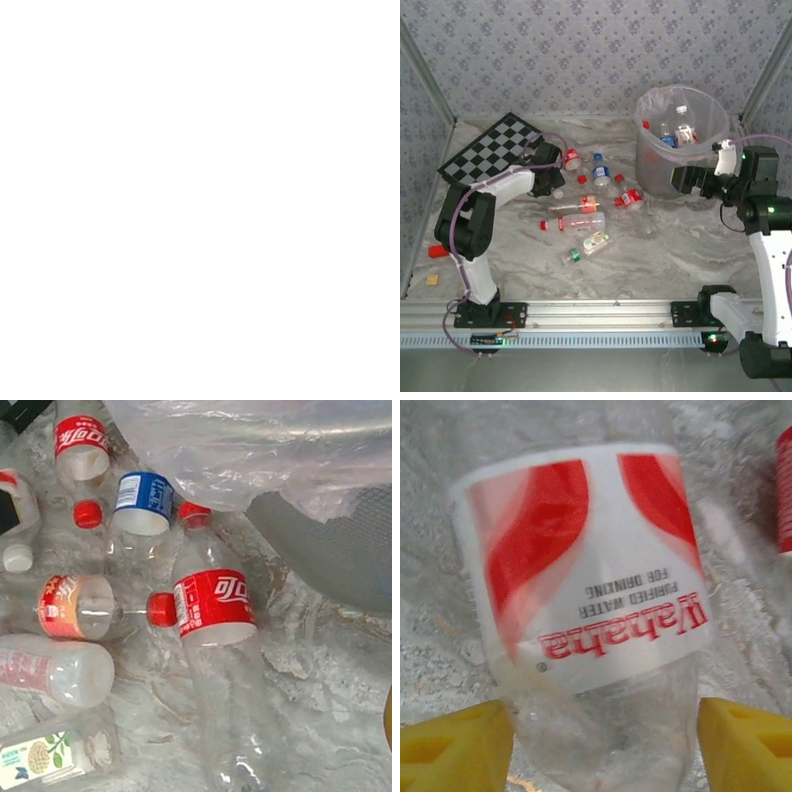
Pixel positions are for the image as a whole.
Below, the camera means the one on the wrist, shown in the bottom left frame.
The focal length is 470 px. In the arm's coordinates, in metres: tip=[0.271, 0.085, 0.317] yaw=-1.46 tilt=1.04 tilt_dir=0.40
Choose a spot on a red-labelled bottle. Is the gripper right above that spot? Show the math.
Red-labelled bottle: at (212, 611)
Where the gripper would land: (346, 769)
Offset right in the picture ~ -0.067 m
Offset up in the picture ~ 0.109 m
Picture right, in the arm's axes = (cos(yaw), sin(yaw)) = (cos(-1.46), sin(-1.46)) = (0.111, -0.994)
Picture up, in the arm's axes = (-sin(yaw), cos(yaw)) = (0.994, 0.111)
Move = offset right * picture right + offset up * picture up = -0.067 * (0.111, -0.994) + 0.109 * (0.994, 0.111) = (0.101, 0.079) m
Goal = tip + move = (0.271, 0.085) + (0.101, 0.079) = (0.372, 0.164) m
Distance to move = sqrt(0.101**2 + 0.079**2) = 0.128 m
Lined up (within 0.02 m)? 0.128 >= 0.02, so no
